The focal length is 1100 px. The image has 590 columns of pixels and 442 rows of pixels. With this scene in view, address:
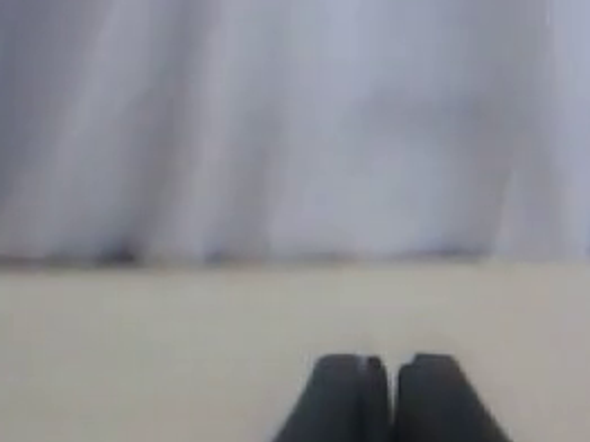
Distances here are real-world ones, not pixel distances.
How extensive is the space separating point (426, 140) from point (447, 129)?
0.59 inches

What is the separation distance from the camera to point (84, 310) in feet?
2.320

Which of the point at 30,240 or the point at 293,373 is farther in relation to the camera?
the point at 30,240

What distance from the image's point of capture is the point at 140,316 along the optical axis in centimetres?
70.1

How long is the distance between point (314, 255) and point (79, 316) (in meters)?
0.156

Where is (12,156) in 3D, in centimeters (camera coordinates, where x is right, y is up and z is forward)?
(-17.4, 4.0, 70.8)

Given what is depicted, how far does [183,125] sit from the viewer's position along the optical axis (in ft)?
2.252

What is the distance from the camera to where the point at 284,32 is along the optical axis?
65.8 centimetres

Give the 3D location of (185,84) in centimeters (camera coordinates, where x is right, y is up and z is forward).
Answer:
(-6.5, 8.2, 67.2)

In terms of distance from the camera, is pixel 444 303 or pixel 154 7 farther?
pixel 444 303

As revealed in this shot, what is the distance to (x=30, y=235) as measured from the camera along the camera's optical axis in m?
0.736

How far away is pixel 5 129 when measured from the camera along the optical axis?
702 millimetres

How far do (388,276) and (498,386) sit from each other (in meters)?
0.124

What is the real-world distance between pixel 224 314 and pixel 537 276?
212mm

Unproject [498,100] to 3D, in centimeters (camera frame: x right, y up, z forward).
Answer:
(12.8, 7.6, 68.9)

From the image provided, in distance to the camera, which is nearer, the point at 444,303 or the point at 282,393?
the point at 282,393

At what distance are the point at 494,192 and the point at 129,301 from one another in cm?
24.6

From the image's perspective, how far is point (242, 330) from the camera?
691 mm

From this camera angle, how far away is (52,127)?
0.690 m

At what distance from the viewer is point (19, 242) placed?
2.426 ft

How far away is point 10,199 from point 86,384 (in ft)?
0.470
